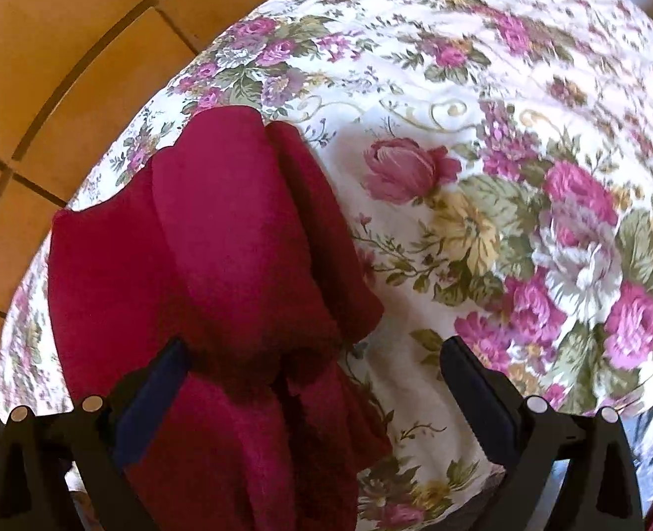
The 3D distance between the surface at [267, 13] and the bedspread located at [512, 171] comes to 41.2 cm.
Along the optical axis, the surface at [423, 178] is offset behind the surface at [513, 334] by 4.5 cm.
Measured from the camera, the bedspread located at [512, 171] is 16.5 cm away.
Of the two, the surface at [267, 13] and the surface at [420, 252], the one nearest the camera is the surface at [420, 252].
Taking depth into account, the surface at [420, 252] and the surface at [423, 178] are 5.1 cm apart.
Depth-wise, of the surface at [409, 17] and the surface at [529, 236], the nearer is the surface at [529, 236].
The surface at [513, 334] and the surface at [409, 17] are 33.8 cm apart.
